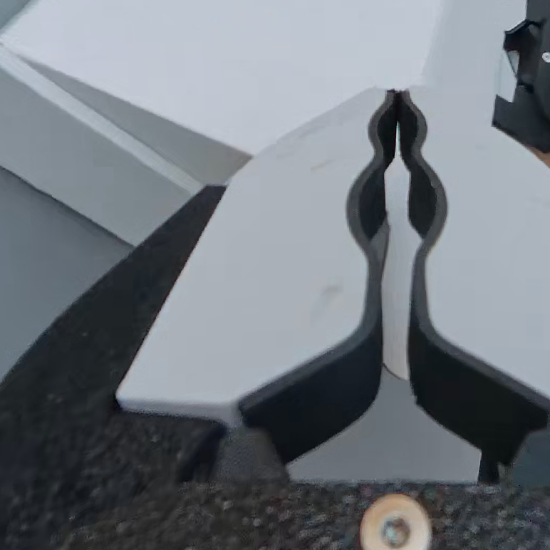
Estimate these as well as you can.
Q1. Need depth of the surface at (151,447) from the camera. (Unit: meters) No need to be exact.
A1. It's roughly 0.07 meters from the lens.

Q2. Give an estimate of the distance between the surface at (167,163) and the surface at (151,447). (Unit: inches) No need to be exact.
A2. Roughly 4 inches in a straight line.

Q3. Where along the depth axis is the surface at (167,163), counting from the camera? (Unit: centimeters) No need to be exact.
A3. 17 centimeters, roughly.

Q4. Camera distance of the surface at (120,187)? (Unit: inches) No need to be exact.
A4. Maybe 7 inches.

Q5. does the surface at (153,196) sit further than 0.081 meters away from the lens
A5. yes

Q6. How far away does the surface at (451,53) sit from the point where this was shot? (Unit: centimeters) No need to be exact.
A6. It's about 20 centimeters away.

